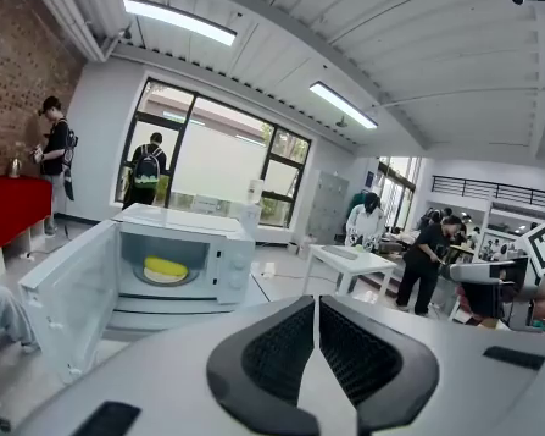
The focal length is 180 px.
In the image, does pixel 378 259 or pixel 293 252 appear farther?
pixel 293 252

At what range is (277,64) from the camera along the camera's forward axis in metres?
2.112

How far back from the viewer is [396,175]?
179.53 inches

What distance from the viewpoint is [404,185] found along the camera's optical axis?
4580 millimetres

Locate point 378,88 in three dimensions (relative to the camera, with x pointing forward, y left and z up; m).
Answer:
(1.824, -1.318, 1.728)

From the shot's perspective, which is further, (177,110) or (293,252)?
(293,252)

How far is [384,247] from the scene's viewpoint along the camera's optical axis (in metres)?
3.928

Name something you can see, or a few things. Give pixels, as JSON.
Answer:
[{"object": "pale round tray", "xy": [148, 275]}]

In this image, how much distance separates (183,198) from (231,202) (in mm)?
914

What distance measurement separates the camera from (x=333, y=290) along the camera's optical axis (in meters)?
2.627

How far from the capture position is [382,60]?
4.447ft

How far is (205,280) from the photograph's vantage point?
0.631 m

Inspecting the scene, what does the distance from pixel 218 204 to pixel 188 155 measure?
108.1 centimetres

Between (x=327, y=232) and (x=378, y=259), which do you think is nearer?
(x=378, y=259)

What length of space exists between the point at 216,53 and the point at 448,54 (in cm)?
292.0

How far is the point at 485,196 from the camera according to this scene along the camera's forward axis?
3.312 meters

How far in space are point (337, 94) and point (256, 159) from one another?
2243mm

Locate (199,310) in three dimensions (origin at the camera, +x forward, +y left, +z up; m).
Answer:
(0.589, 0.251, -0.305)
